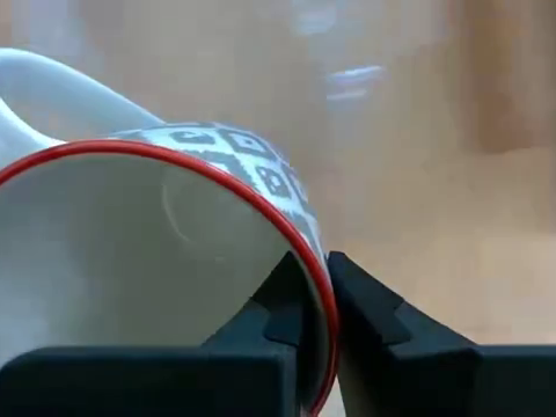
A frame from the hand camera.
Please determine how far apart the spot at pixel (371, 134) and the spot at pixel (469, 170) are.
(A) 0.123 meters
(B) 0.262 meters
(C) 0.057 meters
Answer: (C) 0.057 meters
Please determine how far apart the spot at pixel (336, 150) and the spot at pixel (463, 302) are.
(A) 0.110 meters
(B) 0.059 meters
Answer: (A) 0.110 meters
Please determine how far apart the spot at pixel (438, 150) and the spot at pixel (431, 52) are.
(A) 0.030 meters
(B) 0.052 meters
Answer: (B) 0.052 meters
